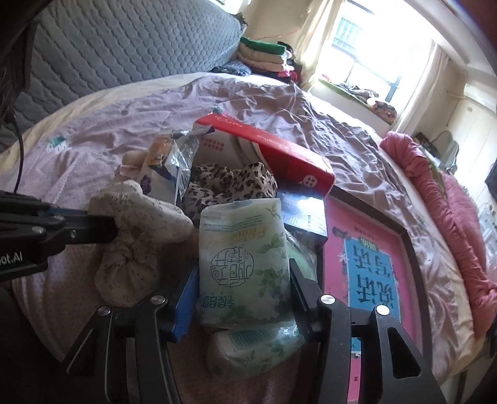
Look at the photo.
**Would a 7 cm slot accommodate the green tissue pack widthwise?**
yep

**what is distance between the green tissue pack at (245, 254) and the dark box at (304, 211)
I need it in cm.**
9.1 cm

